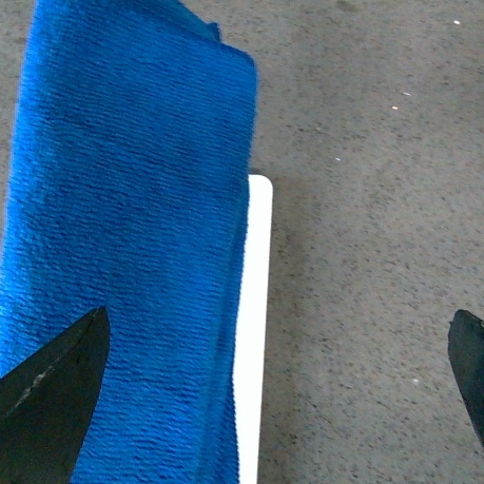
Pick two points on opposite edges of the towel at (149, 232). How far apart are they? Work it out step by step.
True size ≈ 10.0 cm
Edges: (4, 226), (243, 237)
Size in the image = sqrt((243 - 4)^2 + (237 - 226)^2) = 239 px
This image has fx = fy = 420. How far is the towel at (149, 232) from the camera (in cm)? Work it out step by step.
Distance = focal length * true size / size in the image = 420 * 10.0 / 239 = 17.6 cm
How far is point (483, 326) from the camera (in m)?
0.092
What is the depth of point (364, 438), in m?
0.281
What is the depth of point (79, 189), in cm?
16.7
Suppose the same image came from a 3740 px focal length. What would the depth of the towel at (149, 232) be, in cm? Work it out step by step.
Distance = focal length * true size / size in the image = 3740 * 10.0 / 239 = 156.5 cm
